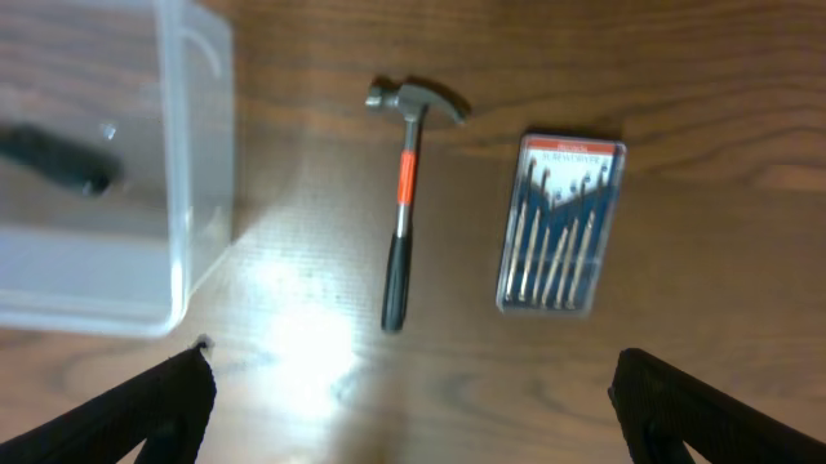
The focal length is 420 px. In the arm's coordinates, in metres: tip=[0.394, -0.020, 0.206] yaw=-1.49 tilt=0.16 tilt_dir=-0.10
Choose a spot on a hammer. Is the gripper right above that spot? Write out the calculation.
Hammer: pixel (408, 97)
Where the gripper would land: (402, 200)
Offset right in the image ~ 0.005 m
Offset up in the image ~ 0.070 m
Image right, in the arm's axes = (cos(yaw), sin(yaw)) = (cos(-1.49), sin(-1.49)) = (0.081, -0.997)
Image up, in the arm's axes = (-sin(yaw), cos(yaw)) = (0.997, 0.081)
Move = offset right * image right + offset up * image up = 0.005 * (0.081, -0.997) + 0.070 * (0.997, 0.081) = (0.070, 0.001) m
New position = tip + move = (0.394, -0.020) + (0.070, 0.001) = (0.464, -0.019) m
Distance to move = sqrt(0.070**2 + 0.001**2) = 0.070 m
Lined up (within 0.02 m)? 0.070 >= 0.02, so no
